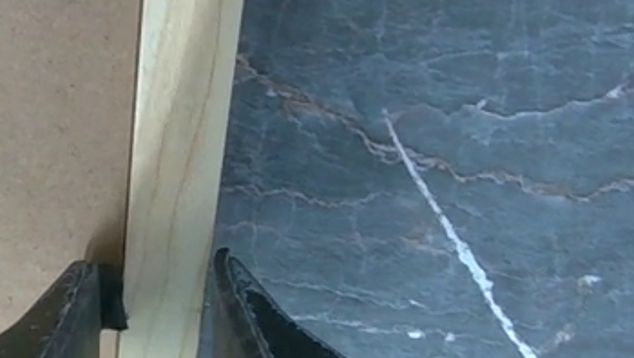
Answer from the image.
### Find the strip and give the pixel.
<196, 20>

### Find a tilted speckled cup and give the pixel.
Not found.

